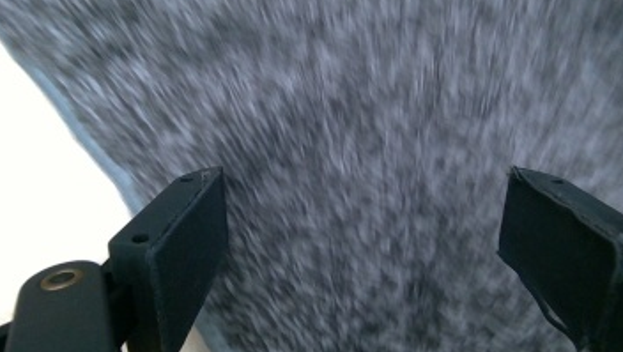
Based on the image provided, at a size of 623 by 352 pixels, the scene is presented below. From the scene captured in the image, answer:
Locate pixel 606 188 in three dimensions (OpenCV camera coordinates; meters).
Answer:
(0.109, 0.005, 0.136)

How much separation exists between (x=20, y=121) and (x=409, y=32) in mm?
138

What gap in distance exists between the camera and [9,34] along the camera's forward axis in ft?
0.448

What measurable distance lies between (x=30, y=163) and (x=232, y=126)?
6.1 cm

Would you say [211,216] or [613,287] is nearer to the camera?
[613,287]

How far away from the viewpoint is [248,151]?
0.128m

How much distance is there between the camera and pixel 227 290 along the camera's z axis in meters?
0.096

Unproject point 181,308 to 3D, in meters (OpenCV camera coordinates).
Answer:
(-0.025, 0.026, 0.076)

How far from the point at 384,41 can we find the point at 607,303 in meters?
0.111

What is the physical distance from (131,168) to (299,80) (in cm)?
6.2

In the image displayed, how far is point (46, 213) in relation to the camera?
0.116 meters

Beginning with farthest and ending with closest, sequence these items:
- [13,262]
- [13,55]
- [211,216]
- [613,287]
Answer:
1. [13,55]
2. [13,262]
3. [211,216]
4. [613,287]

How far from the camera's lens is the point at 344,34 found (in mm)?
144

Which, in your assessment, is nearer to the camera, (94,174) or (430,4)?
(94,174)

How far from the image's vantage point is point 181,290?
2.99 inches

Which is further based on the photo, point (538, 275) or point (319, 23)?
point (319, 23)

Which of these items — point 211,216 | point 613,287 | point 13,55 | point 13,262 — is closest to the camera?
point 613,287

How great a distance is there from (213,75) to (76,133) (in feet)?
0.154

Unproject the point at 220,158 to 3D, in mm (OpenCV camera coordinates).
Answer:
(-27, -5, 114)

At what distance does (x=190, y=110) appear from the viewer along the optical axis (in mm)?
130

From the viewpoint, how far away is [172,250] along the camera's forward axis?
72mm

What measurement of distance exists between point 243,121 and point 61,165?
57 mm

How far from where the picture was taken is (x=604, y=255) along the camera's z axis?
66mm
